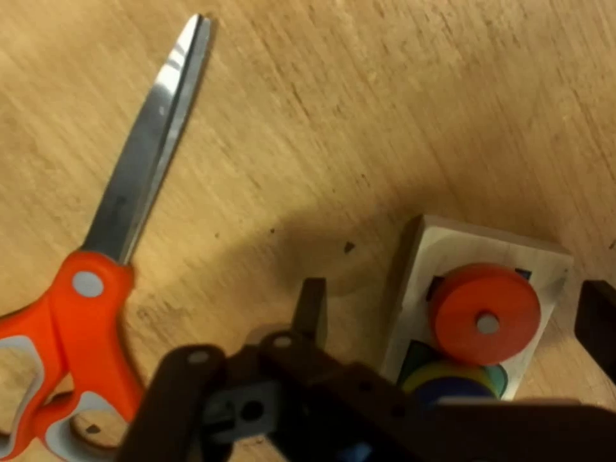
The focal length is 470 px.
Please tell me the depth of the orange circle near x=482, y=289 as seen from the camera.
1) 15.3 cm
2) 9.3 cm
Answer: 1)
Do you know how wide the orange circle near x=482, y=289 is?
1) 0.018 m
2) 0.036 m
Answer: 2)
